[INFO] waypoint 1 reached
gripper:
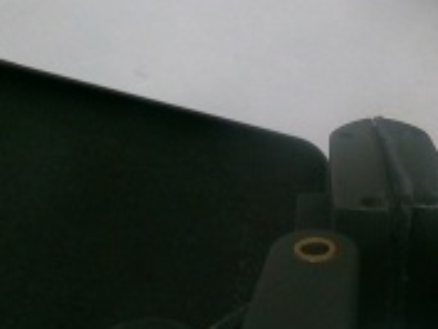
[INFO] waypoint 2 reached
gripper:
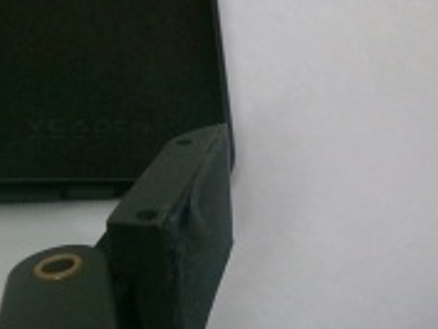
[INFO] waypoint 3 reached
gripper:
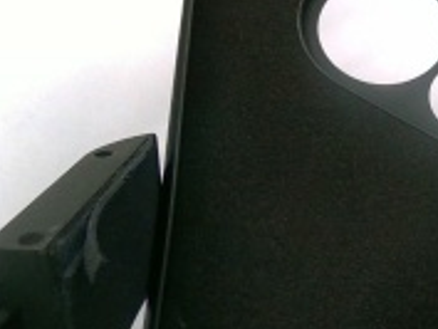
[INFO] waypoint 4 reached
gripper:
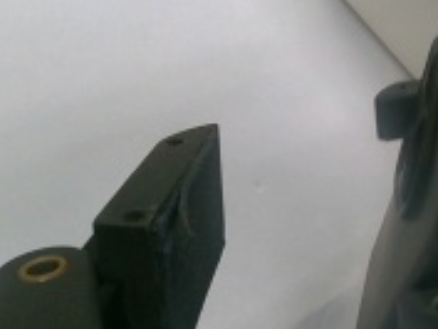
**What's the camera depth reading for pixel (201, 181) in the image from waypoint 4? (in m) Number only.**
0.094

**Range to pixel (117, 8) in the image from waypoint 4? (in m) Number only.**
0.361

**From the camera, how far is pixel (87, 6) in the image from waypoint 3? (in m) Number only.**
0.240

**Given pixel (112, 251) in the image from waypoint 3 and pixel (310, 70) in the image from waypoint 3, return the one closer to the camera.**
pixel (112, 251) in the image from waypoint 3

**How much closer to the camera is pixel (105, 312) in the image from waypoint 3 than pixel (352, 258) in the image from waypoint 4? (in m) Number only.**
0.235

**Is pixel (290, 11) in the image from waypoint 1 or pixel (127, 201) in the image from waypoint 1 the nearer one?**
pixel (127, 201) in the image from waypoint 1

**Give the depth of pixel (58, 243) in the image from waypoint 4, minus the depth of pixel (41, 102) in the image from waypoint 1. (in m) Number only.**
0.110

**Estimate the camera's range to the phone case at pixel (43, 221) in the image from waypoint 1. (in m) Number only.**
0.158

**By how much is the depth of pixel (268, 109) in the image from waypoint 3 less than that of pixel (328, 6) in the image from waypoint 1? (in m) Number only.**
0.120

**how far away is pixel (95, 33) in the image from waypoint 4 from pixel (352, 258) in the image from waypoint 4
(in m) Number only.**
0.208

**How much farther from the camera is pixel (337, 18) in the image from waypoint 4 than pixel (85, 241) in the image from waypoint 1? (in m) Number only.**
0.241

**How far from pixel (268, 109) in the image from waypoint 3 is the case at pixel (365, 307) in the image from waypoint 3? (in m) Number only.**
0.039

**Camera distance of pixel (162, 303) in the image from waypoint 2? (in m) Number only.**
0.076

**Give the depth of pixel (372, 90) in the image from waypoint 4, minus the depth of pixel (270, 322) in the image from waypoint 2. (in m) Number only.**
0.221

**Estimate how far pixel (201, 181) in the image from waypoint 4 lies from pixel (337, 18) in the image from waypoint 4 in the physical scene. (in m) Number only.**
0.339

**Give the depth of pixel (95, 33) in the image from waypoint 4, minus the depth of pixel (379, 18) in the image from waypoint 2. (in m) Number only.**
0.131

